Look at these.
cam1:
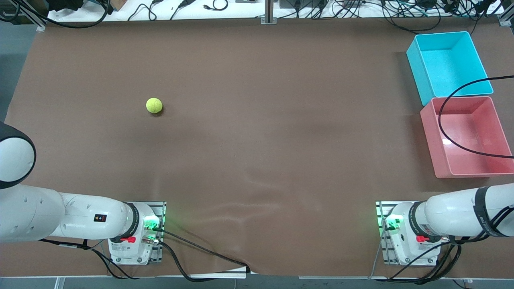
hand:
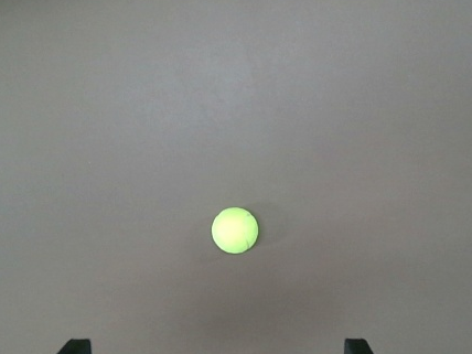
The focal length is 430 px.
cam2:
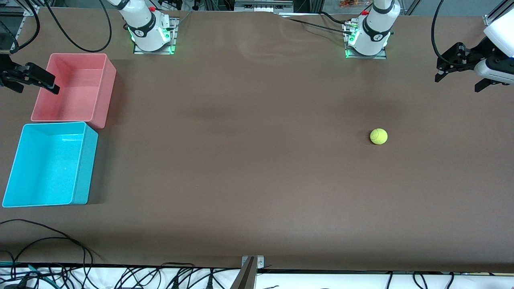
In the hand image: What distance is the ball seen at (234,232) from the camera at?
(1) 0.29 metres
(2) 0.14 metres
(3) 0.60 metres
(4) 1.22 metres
3
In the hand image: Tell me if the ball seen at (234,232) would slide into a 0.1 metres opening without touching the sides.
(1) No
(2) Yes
2
